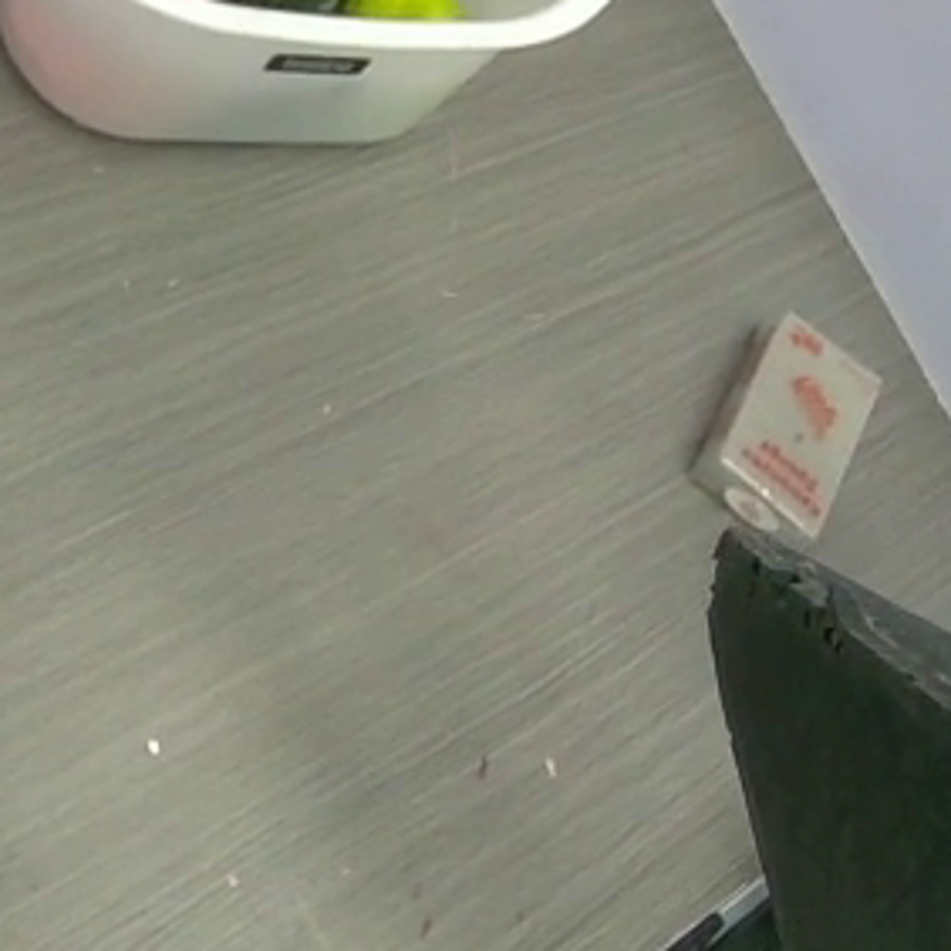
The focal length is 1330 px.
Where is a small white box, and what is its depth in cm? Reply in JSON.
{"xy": [780, 440], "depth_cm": 68.7}
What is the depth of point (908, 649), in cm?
10.3
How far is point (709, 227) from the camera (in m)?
0.75
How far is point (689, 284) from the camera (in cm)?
73.3
